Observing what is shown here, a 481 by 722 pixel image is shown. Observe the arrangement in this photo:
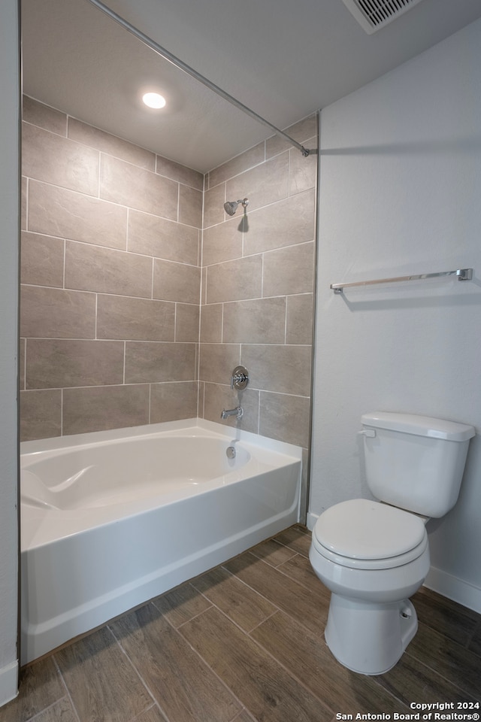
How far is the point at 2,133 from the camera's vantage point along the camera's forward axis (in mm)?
1070

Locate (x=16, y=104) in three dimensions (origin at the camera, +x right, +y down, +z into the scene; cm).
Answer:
(-67, -77, 110)

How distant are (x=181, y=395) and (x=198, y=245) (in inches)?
46.2

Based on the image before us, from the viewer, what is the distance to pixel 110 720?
1071mm

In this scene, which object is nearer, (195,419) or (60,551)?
(60,551)

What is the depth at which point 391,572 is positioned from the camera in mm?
1142

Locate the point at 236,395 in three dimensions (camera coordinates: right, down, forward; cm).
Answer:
(-3, 24, 259)

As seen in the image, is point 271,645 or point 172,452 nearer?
point 271,645

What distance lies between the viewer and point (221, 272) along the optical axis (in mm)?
2695

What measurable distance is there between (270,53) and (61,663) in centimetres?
261

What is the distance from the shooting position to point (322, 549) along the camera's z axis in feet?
4.01

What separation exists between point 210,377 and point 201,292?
668 millimetres

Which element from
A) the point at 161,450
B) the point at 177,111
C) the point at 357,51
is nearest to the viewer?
the point at 357,51

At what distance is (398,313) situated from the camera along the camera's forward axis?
175 centimetres

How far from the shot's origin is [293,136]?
2.21m

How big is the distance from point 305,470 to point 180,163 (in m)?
2.32

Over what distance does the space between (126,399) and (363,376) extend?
154 centimetres

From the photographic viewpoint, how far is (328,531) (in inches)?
50.3

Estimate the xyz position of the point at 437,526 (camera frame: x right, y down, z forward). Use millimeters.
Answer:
(888, 746, 1642)

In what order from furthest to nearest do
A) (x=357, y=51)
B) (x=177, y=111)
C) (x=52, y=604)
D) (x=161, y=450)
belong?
1. (x=161, y=450)
2. (x=177, y=111)
3. (x=357, y=51)
4. (x=52, y=604)

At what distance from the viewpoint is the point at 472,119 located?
152 cm

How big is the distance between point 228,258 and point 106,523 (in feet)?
6.19

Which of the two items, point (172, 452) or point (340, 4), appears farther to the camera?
point (172, 452)
